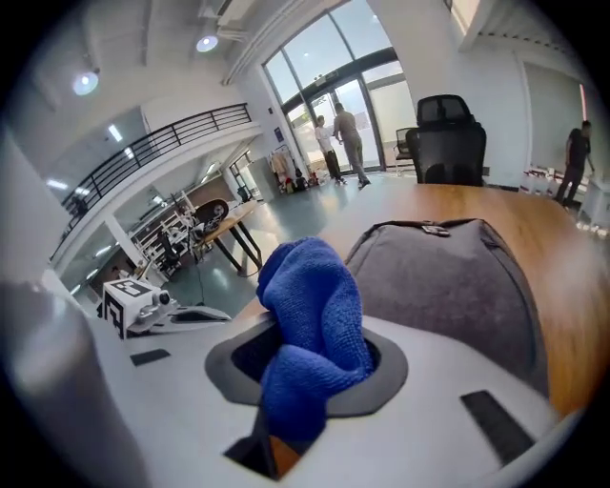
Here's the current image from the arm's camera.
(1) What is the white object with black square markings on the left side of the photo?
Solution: It looks like a handheld device with black-and-white marker patterns on it.
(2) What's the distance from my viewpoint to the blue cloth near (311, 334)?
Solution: 0.07 m
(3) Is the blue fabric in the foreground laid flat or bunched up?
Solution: The blue fabric is bunched up.
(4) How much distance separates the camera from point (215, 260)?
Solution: 2.77 m
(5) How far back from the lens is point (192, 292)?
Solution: 2.15 m
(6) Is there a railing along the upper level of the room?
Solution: Yes, a black railing runs along the upper level.
